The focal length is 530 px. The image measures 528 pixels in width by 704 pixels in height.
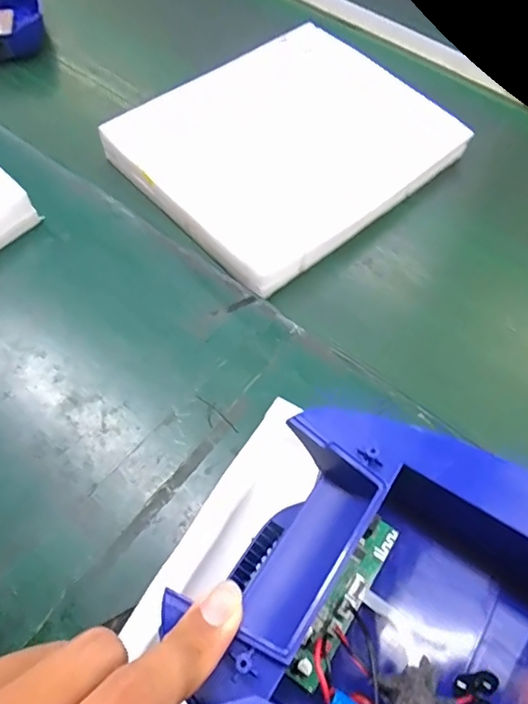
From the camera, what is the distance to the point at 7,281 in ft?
1.79

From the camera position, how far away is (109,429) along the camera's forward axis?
0.47m

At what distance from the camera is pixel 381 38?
2.729 feet

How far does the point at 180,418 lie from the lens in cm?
48.5

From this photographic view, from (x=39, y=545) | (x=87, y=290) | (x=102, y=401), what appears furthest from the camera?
(x=87, y=290)

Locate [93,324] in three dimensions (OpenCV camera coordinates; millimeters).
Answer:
(-167, -27, 523)

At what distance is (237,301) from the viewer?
0.55m

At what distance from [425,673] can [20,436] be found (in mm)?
379

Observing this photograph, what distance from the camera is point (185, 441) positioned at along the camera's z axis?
18.67 inches

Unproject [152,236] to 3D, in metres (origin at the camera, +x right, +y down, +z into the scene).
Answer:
(-0.123, -0.128, 0.585)

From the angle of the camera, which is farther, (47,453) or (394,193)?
(394,193)

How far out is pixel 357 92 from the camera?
28.07 inches

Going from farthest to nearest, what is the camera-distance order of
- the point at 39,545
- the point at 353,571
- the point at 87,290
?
the point at 87,290, the point at 39,545, the point at 353,571

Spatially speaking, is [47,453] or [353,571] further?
[47,453]

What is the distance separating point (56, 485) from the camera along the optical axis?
0.45 meters

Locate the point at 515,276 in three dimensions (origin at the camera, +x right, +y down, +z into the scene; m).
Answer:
(0.334, -0.100, 0.706)

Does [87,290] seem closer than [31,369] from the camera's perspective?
No

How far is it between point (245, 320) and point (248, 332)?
0.01 metres

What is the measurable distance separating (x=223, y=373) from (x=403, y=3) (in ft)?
5.08

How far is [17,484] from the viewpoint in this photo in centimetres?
44.6

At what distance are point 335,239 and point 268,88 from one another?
0.26 metres

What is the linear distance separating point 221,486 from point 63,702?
26.1 cm

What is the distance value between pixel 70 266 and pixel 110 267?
0.137 feet
